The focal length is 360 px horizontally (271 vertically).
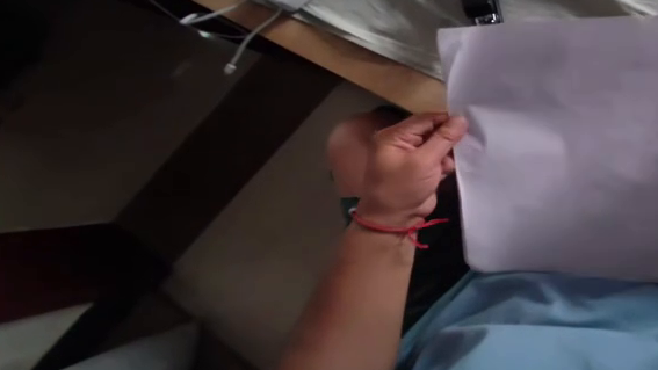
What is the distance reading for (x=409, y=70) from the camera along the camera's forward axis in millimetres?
400

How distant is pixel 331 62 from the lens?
0.465 metres

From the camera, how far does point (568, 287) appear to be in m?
0.278

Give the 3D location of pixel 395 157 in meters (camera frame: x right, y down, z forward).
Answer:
(0.042, -0.025, 0.286)

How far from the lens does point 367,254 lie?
12.41 inches

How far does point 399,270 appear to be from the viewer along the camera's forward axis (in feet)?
1.077

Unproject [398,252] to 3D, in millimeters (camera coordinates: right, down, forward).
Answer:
(51, 72, 321)

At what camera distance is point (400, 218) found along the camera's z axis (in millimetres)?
294

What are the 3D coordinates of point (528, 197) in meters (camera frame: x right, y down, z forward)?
(0.159, 0.023, 0.299)

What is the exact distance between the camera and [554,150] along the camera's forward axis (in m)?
0.270

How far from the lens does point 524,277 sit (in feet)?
1.046

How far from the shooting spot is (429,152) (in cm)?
27.6
